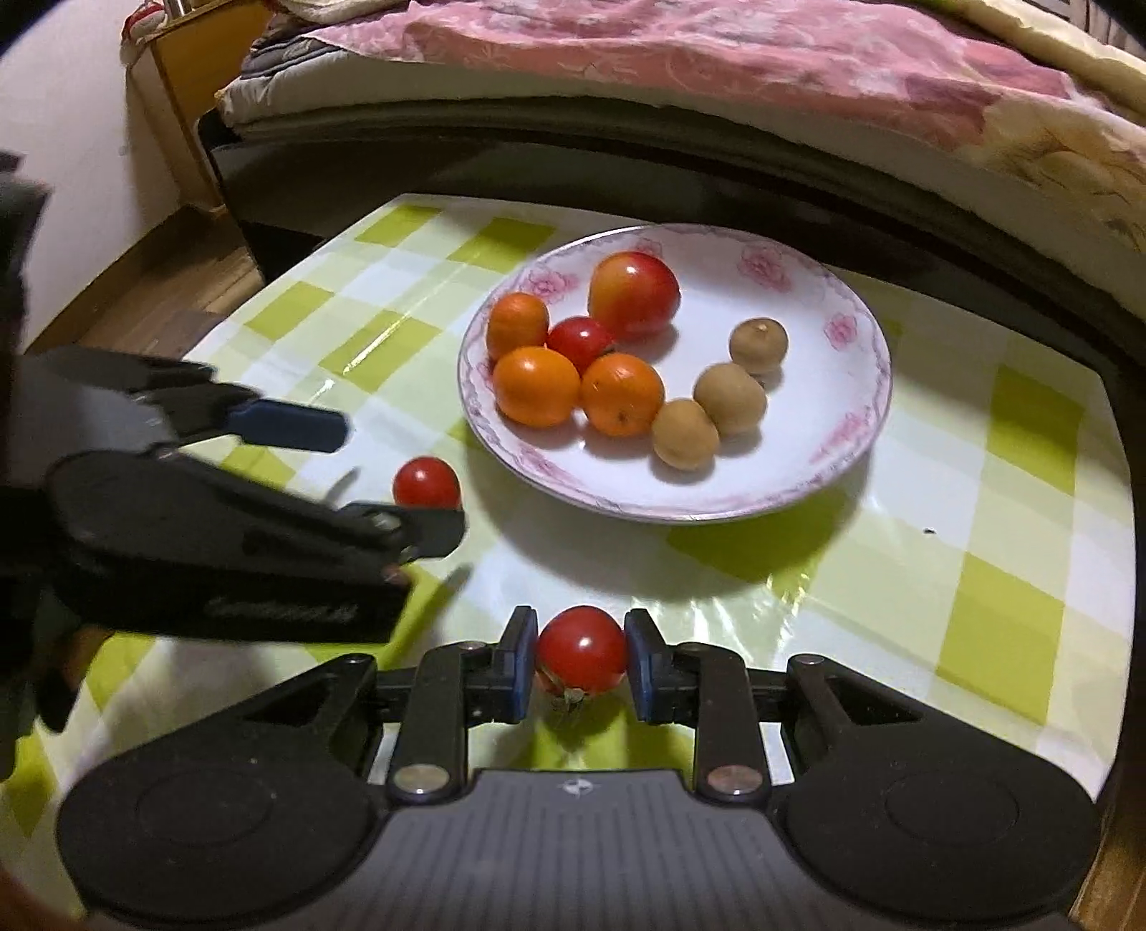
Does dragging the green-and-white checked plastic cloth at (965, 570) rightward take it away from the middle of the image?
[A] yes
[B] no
A
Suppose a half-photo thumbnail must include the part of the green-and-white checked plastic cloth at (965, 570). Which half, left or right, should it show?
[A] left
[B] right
B
